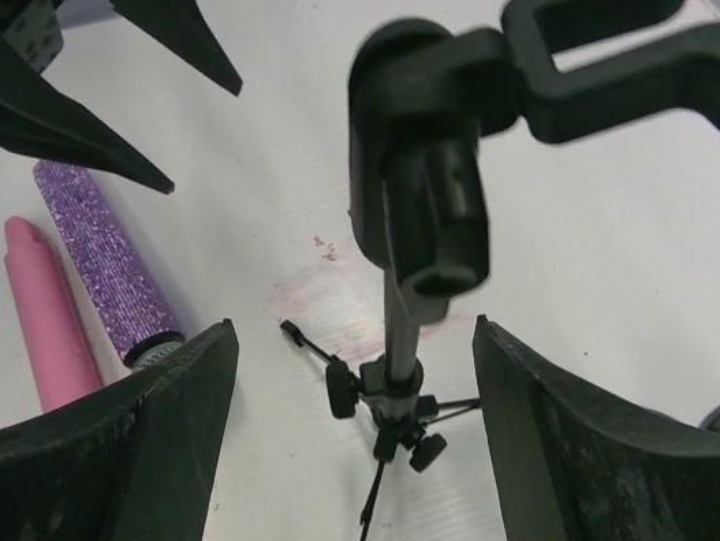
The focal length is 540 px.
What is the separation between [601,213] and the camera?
16.05 inches

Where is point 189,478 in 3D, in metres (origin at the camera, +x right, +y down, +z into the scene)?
(-0.035, 0.043, 0.112)

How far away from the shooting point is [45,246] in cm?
39.8

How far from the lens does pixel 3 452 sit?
0.066 m

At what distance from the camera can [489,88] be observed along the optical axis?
7.4 cm

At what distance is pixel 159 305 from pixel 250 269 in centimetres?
7.1

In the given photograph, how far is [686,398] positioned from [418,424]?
201mm

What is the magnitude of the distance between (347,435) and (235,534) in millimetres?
88

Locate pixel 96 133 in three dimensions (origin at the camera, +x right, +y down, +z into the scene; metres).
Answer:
(-0.111, -0.058, 0.228)

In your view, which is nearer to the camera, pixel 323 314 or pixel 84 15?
pixel 323 314

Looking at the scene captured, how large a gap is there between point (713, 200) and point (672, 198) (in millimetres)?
32

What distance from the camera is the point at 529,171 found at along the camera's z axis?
426 millimetres

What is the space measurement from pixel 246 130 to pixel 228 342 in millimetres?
345

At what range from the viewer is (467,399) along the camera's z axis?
350mm

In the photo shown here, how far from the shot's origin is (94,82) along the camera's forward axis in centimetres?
48.4

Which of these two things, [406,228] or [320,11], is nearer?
[406,228]

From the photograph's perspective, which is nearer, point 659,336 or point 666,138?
point 659,336

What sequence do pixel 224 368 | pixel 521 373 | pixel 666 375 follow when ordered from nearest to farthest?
pixel 521 373 → pixel 224 368 → pixel 666 375

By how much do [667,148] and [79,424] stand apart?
475 mm

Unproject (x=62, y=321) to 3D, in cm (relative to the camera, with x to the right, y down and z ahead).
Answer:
(-20.0, 3.4, 36.4)

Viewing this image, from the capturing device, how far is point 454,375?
1.181ft

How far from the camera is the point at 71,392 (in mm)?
338

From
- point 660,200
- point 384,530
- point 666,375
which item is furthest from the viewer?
point 660,200
